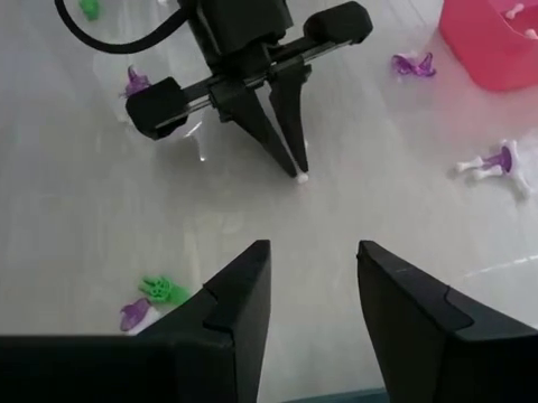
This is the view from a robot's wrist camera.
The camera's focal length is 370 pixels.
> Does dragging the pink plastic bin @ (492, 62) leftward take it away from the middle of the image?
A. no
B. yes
A.
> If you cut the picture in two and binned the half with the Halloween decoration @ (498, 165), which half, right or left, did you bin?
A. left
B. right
B.
